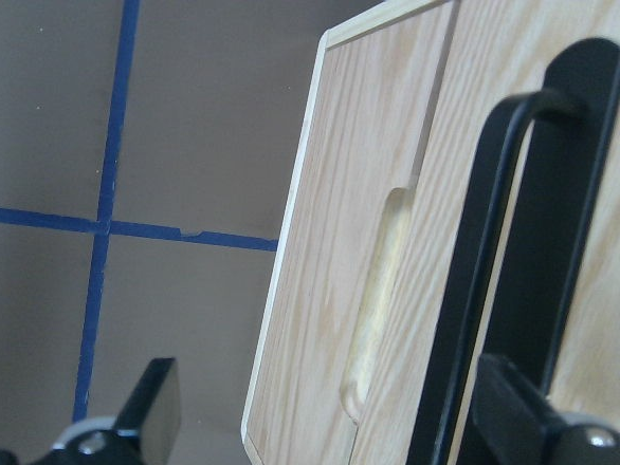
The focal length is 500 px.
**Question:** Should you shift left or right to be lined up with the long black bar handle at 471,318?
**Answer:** right

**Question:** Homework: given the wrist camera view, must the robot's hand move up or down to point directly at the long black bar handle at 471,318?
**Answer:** up

